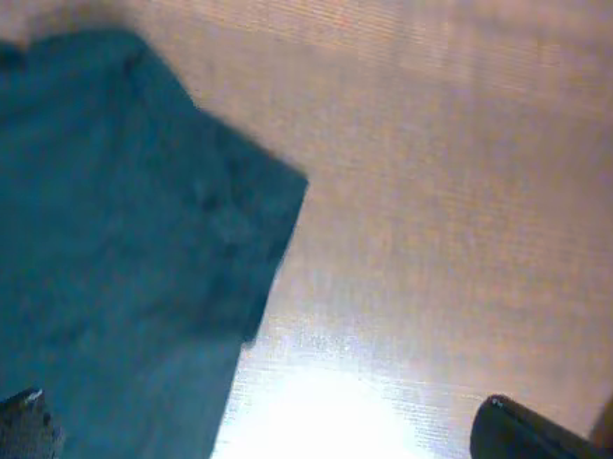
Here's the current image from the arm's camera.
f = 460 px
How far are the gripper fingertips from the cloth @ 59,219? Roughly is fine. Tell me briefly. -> Measured at the fingertips, my distance to the cloth @ 59,219 is 8 inches.
